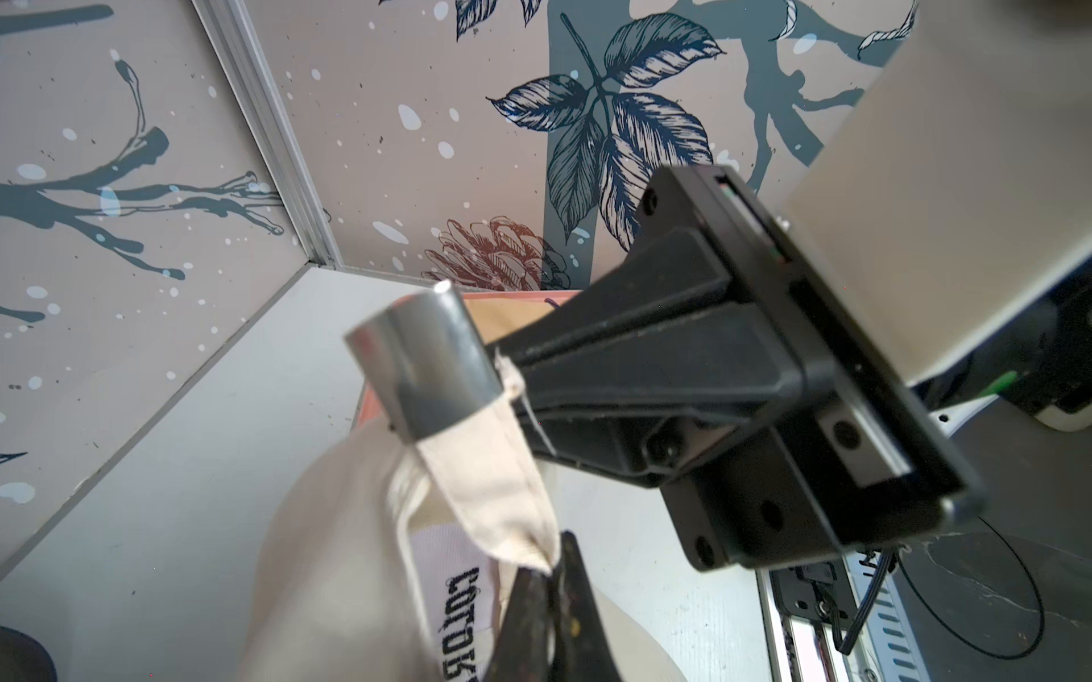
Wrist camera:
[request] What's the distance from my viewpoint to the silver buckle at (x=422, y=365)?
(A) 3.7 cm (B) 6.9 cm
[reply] (B) 6.9 cm
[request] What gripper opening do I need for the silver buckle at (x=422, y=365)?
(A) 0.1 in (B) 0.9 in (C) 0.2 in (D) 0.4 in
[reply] (B) 0.9 in
